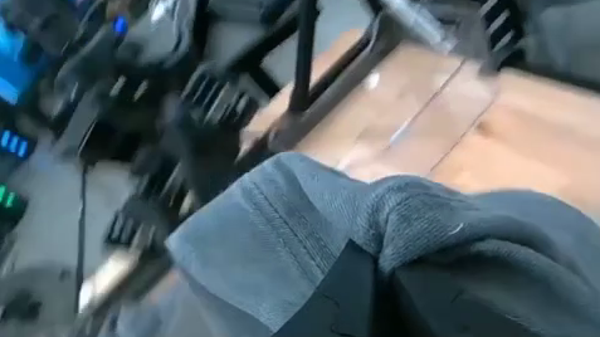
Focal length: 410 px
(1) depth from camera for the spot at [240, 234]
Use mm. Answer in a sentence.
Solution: The distance from the camera to the spot at [240, 234] is 130 mm.
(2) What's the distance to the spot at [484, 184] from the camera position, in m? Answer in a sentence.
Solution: The estimated depth of the spot at [484, 184] from the camera is 0.42 m.
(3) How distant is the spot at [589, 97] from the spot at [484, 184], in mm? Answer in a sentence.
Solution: From the spot at [484, 184] to the spot at [589, 97] it is 140 mm.
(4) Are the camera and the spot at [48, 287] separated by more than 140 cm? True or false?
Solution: True.
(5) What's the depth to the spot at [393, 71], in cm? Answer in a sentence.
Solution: In camera coordinates, the spot at [393, 71] has a depth of 64 cm.
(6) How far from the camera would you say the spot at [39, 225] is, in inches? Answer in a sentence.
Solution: In camera coordinates, the spot at [39, 225] has a depth of 160 in.
